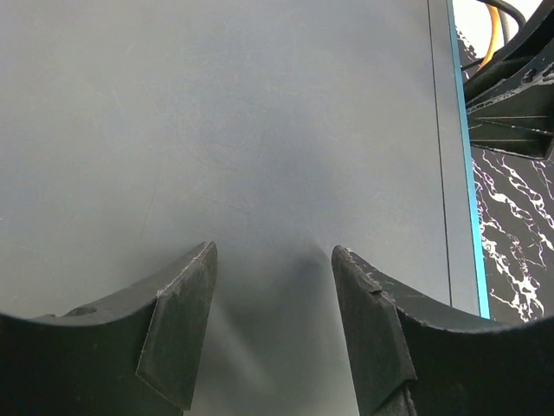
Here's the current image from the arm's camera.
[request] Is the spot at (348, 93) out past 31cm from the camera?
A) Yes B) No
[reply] B)
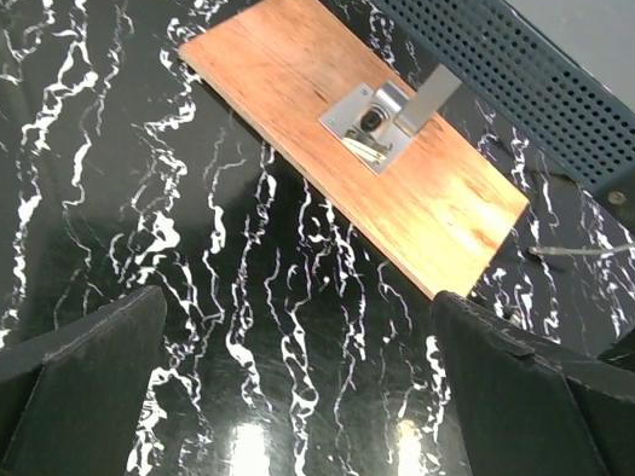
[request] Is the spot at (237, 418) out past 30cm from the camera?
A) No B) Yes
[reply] B)
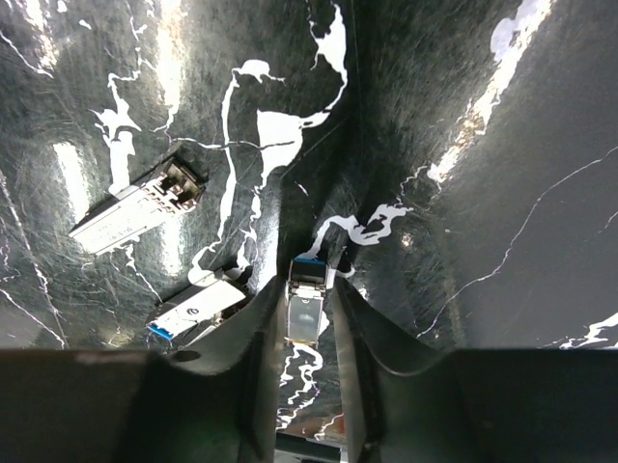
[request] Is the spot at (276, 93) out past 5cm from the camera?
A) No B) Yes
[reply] B)
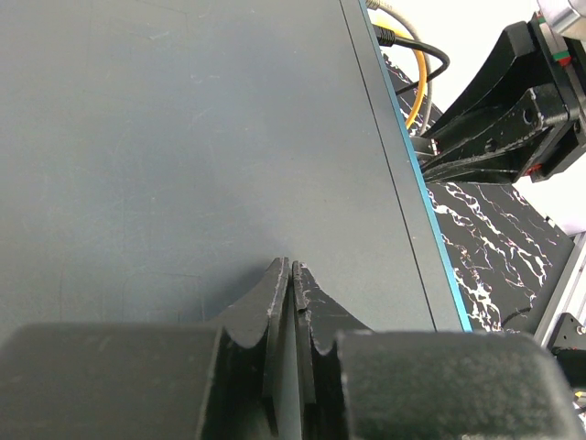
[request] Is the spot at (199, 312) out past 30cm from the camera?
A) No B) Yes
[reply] A)
